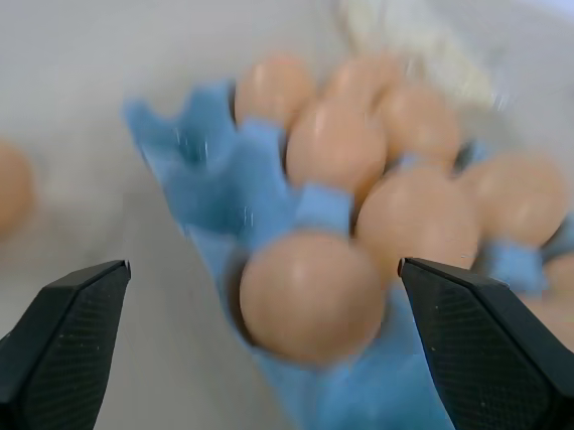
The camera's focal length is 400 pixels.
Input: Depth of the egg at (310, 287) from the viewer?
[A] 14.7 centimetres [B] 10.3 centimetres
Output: B
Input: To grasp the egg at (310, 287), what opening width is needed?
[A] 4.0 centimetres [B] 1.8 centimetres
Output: A
